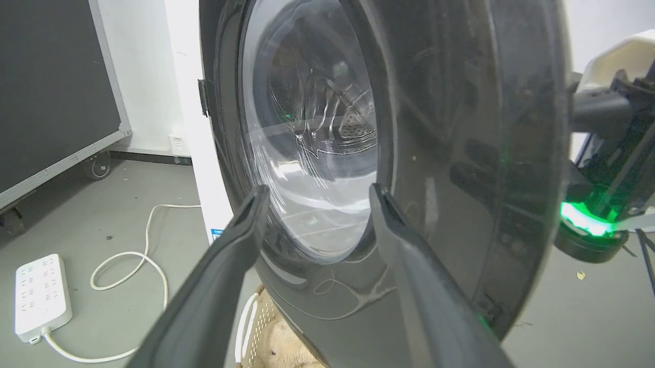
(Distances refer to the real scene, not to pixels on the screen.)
Going straight from the point at (56, 352) to the point at (100, 298) covers 5.1 inches.
Between the point at (86, 252) and the point at (100, 298), the one that comes first in depth is the point at (100, 298).
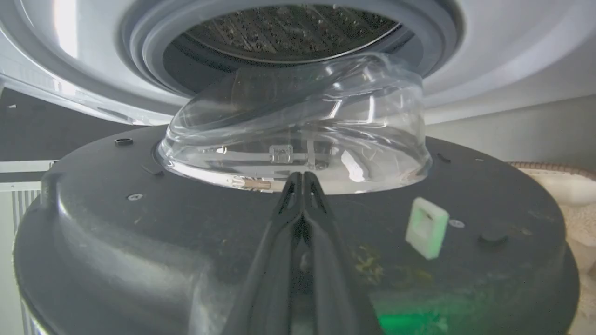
Going straight from the point at (482, 134) to the point at (346, 50) covers 15.1 inches.
Between the point at (443, 30) and the point at (482, 134), the one that comes first in depth is the point at (443, 30).
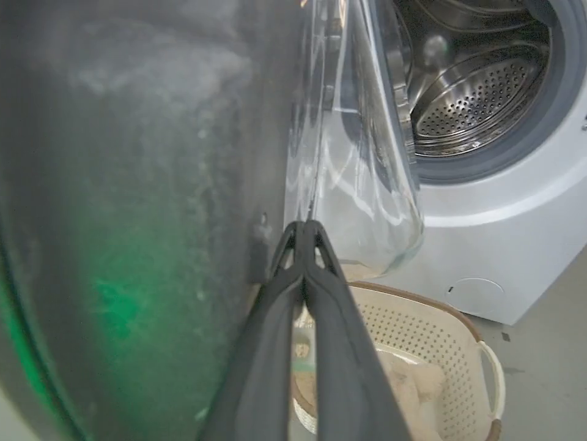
Going straight from the point at (560, 411) to the point at (557, 128) covers 20.6 inches.
Between the point at (431, 411) and the point at (405, 19), the one that comes first in depth is the point at (431, 411).
